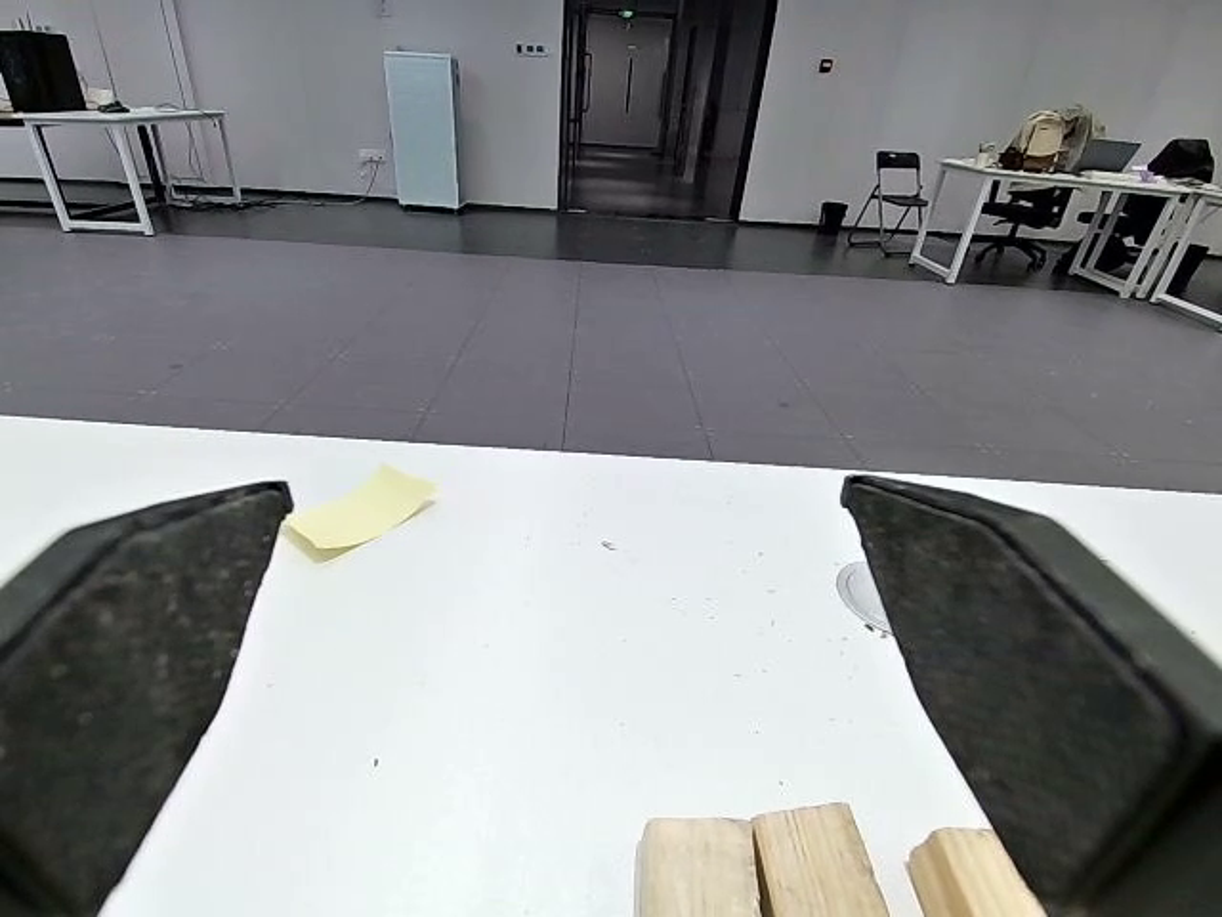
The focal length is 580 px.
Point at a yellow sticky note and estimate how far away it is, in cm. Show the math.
Location: (392, 495)
Edges: (307, 540), (420, 480)
Apparent span = sqrt((420 - 307)^2 + (540 - 480)^2) = 128 px
Physical span ≈ 8.2 cm
Depth = focal length * physical span / apparent span = 580 * 8.2 / 128 = 37.2 cm
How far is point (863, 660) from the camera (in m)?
0.300
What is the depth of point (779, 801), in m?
0.236
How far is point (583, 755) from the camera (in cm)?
24.6
